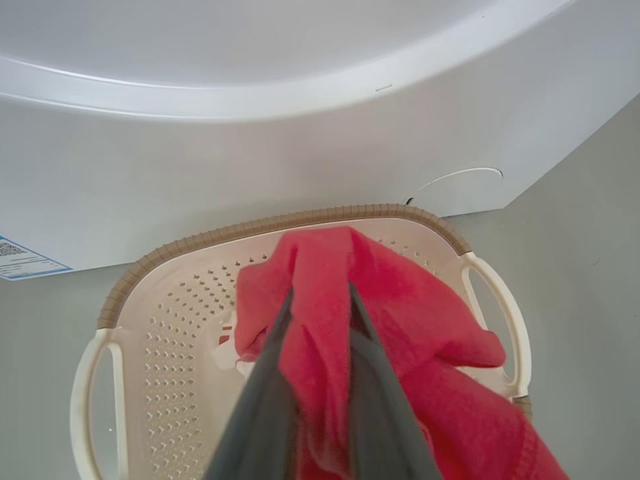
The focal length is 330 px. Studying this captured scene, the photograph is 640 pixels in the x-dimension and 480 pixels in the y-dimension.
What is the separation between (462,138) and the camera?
0.823ft

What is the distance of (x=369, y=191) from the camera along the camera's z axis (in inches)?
12.01

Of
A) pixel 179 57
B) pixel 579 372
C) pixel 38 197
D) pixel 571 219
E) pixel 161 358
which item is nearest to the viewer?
pixel 179 57

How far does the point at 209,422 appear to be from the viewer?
1.017ft

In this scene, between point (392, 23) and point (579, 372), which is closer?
point (392, 23)

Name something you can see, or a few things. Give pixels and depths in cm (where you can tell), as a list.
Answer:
- basket (173, 347): 28.9 cm
- red garment (413, 313)

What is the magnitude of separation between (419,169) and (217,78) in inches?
7.17

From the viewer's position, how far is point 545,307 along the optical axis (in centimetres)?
37.5

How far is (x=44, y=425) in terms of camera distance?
0.307 metres

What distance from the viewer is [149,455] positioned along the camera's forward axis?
229 mm

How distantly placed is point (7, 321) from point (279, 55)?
1.277 feet

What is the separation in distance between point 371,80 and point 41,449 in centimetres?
42.0

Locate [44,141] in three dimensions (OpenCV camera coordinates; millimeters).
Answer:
(-145, -52, 172)

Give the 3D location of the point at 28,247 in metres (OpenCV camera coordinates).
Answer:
(-0.245, 0.007, 0.277)

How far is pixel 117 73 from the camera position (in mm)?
161

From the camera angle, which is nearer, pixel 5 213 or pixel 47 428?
pixel 5 213

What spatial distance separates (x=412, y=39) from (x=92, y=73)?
16.5cm

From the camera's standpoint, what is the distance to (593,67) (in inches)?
7.76
